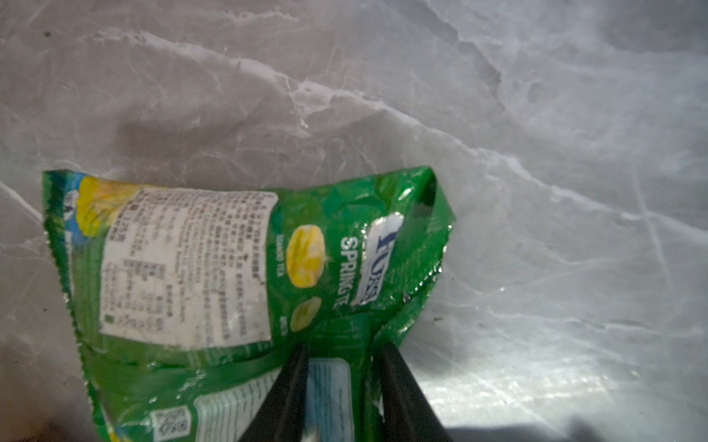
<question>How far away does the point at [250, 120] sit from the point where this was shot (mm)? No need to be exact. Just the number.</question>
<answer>111</answer>
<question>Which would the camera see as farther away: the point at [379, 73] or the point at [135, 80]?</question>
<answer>point at [135, 80]</answer>
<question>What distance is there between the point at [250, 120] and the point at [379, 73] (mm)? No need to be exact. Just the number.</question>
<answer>59</answer>
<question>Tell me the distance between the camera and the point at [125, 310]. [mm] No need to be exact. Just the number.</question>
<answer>75</answer>
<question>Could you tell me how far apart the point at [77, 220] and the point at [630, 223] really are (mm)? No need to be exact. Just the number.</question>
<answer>178</answer>
